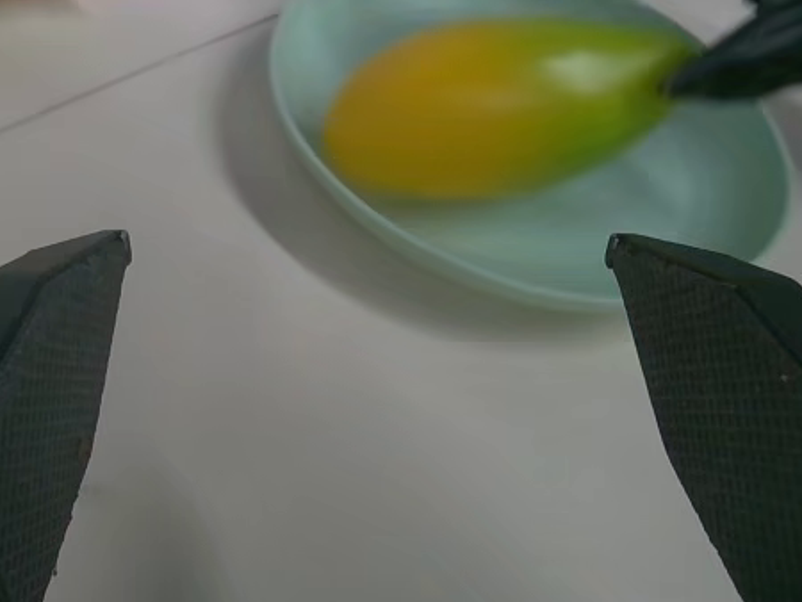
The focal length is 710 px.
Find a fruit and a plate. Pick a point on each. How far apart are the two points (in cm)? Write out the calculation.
Fruit: at (494, 105), depth ≈ 20.1 cm
Plate: at (708, 200), depth ≈ 25.2 cm
Offset across the image ≈ 9.5 cm
Depth offset = 25.2 - 20.1 = 5.1 cm
Total distance = √(offset across the image² + depth offset²) = √(9.5² + 5.1²) = 10.8 cm
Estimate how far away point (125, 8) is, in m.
0.297
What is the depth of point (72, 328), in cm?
8.1
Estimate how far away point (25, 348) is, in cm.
6.8
